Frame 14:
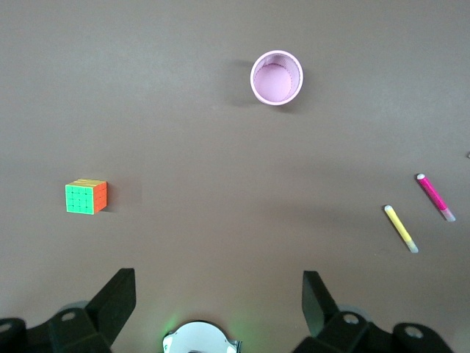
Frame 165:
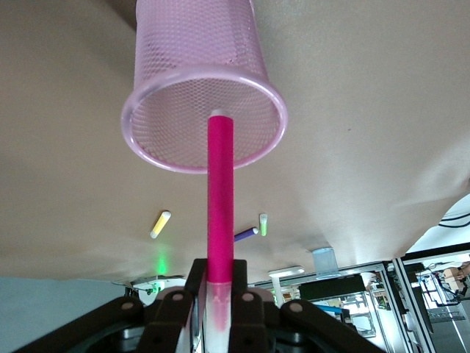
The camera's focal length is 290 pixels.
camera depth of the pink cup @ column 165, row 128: 193 mm.
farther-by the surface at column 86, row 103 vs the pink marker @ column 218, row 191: 105 mm.
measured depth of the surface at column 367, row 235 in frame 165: 936 mm.
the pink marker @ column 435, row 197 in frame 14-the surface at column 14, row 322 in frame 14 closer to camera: The surface at column 14, row 322 in frame 14.
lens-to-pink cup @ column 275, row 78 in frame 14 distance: 576 mm.
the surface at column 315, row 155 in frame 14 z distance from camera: 611 mm.
